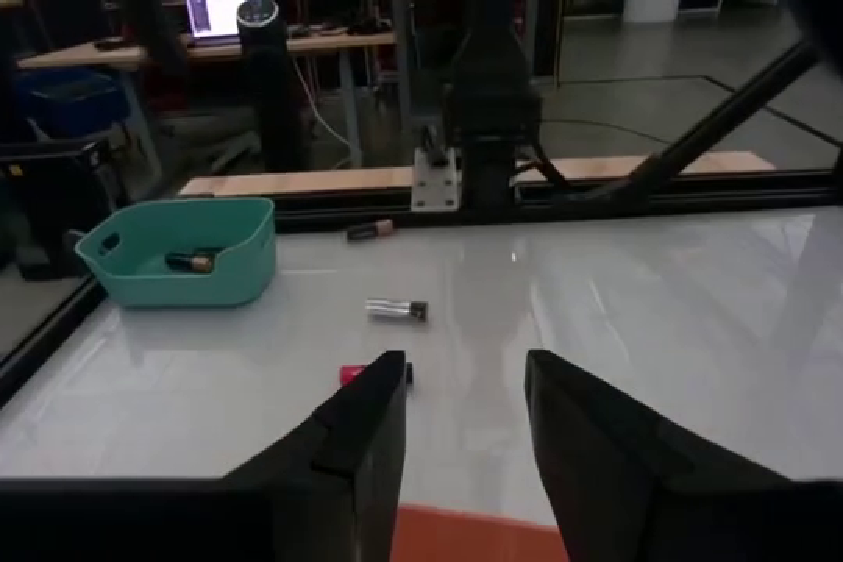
Planning a pinch grasp: is the teal tray at (153,228) narrower than the 28 cm finger gap?
=> Yes
Report the depth value at the teal tray at (153,228). Report lengths in cm. Roughly is fine. Number only.
=> 49
